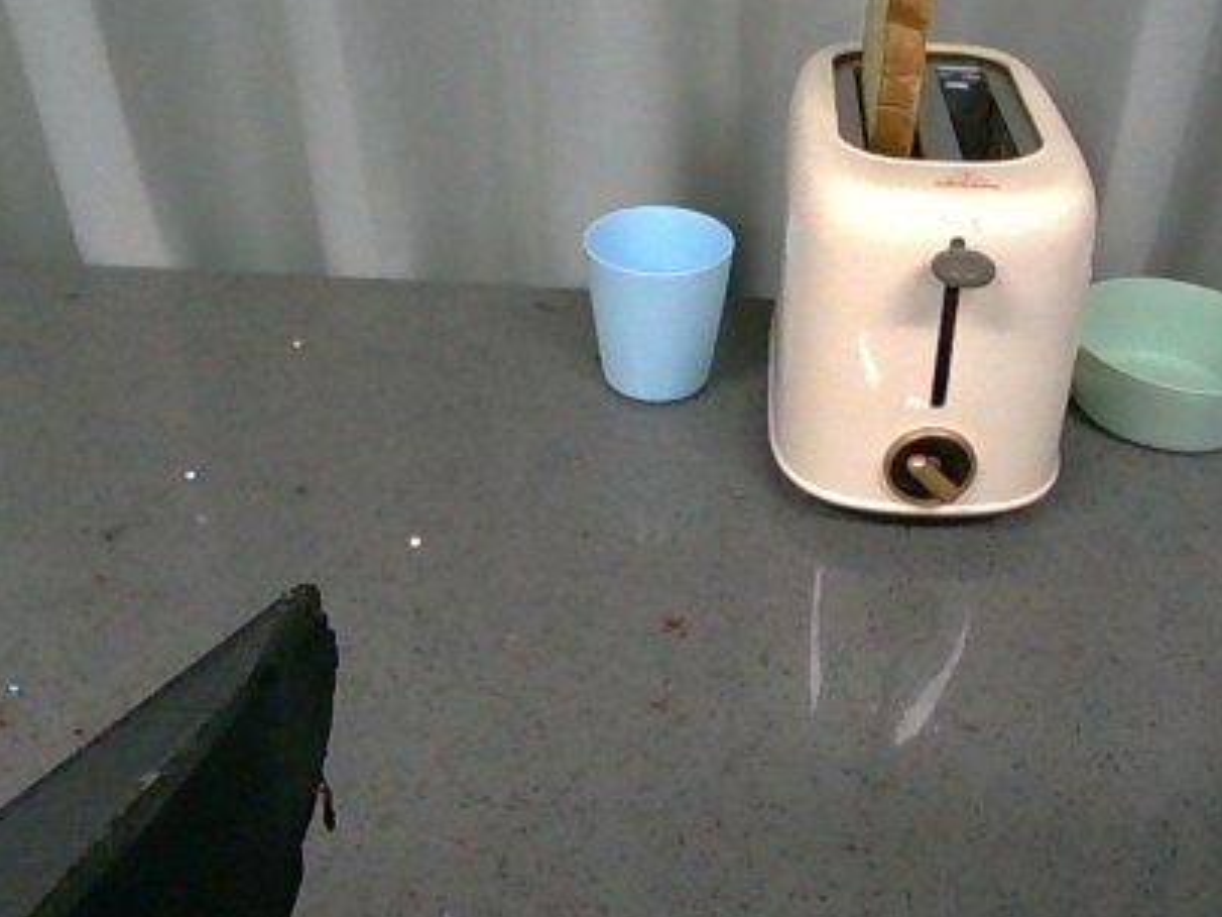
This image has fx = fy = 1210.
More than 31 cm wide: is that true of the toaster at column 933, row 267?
no
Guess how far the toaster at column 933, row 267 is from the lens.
The depth is 46.9 cm.
